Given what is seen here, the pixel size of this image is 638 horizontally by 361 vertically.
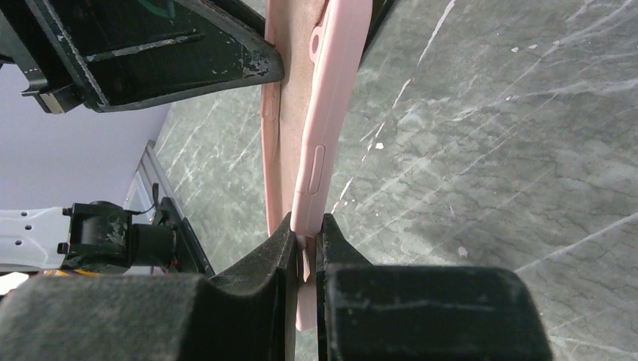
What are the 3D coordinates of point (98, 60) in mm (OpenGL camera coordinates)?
(-96, 50, -137)

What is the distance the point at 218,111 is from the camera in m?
0.510

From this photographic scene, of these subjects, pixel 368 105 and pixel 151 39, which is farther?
pixel 368 105

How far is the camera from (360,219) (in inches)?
11.34

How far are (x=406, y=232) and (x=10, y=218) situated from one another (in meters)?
0.432

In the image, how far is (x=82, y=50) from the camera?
0.132m

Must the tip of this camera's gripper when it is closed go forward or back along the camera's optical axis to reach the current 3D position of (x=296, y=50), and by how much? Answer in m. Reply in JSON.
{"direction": "back", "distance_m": 0.018}

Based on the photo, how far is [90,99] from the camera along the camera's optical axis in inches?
5.68

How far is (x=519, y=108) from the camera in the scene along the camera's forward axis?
0.216 metres

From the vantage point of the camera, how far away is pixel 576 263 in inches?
7.12

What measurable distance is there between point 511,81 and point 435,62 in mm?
64

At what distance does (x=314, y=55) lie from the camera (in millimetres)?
106

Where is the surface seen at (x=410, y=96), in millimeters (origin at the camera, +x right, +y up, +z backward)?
(72, 70, -276)

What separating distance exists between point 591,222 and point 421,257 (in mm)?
105

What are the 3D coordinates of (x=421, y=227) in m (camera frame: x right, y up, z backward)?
(0.073, -0.037, -0.248)

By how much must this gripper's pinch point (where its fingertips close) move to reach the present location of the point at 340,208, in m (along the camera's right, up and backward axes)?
(0.020, -0.009, -0.156)

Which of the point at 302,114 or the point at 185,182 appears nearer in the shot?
the point at 302,114

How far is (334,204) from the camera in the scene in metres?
0.311

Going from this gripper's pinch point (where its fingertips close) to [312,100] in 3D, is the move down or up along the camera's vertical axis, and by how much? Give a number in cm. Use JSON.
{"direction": "up", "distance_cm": 4.1}

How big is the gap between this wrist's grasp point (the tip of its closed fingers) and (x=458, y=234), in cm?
12.8

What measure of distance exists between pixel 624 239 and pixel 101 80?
10.48 inches

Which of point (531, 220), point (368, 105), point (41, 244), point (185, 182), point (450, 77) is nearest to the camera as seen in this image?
point (531, 220)

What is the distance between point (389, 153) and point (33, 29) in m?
0.232

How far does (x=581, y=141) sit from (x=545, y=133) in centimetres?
1.9

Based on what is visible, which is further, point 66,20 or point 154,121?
point 154,121

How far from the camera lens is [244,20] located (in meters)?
0.149

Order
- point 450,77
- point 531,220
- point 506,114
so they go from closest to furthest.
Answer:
point 531,220 → point 506,114 → point 450,77
